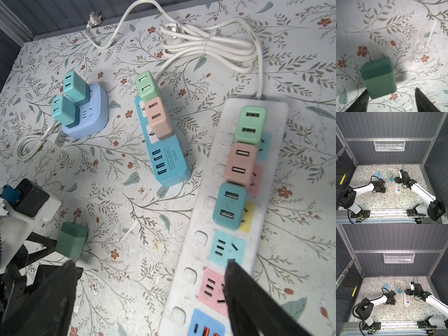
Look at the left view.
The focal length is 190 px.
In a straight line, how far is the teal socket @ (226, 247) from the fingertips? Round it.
Approx. 0.16 m.
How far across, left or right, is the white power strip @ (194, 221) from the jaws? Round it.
0.06 m right.
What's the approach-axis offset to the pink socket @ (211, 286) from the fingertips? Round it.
Approx. 0.07 m.
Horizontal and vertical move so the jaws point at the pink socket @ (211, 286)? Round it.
0.07 m right, 0.12 m down.
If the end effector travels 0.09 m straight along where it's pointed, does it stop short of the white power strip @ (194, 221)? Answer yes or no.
Yes.
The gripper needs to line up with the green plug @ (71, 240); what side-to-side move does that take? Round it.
0.13 m left.
